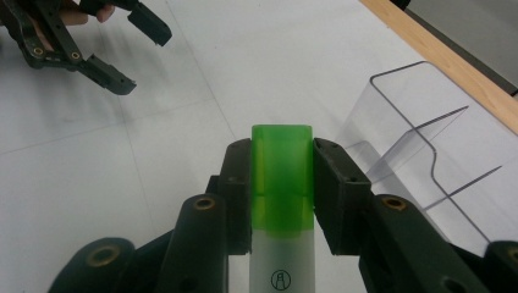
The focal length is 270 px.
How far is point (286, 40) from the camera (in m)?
0.352
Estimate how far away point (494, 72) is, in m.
1.339
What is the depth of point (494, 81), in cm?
135.1
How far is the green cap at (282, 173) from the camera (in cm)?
8.3
